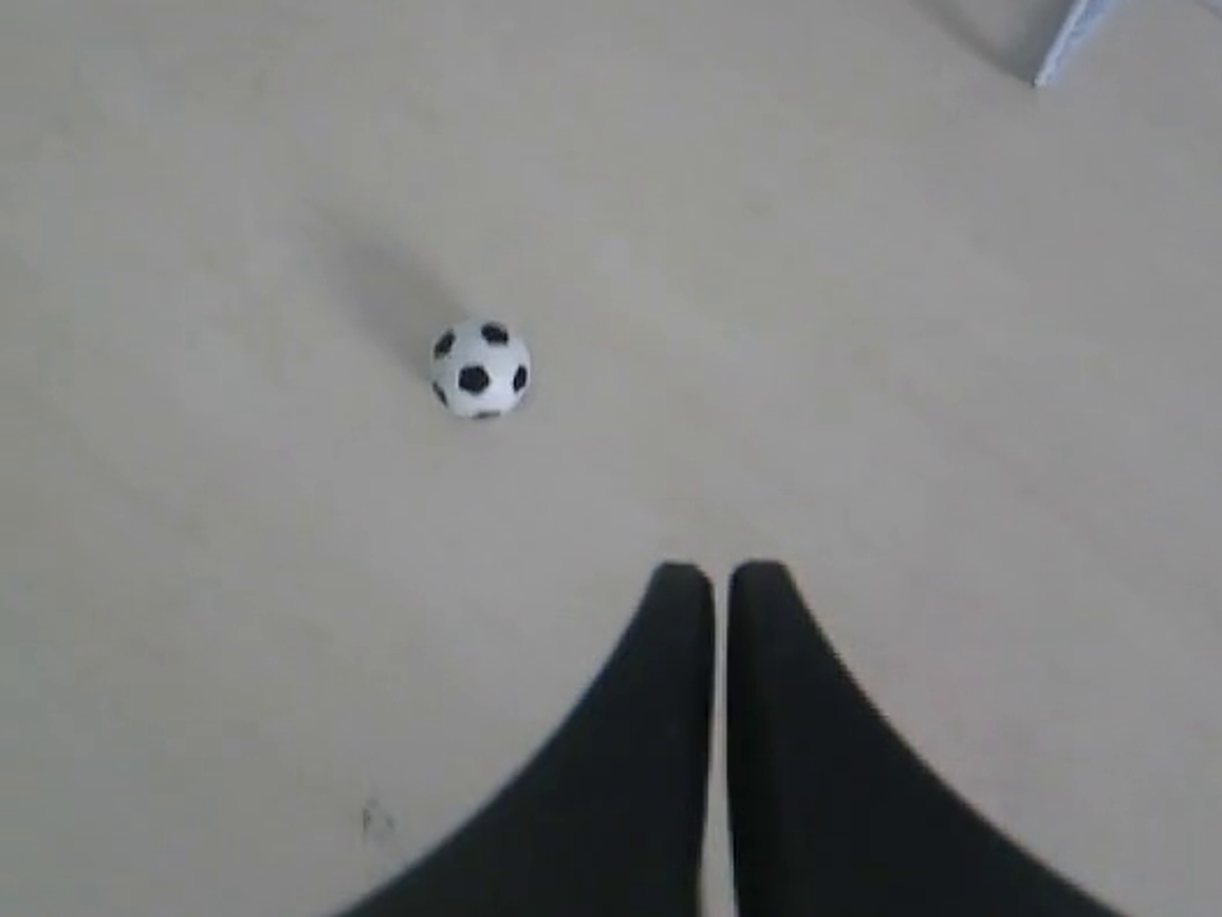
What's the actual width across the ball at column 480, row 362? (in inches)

1.3in

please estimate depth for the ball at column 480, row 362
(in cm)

40.1cm

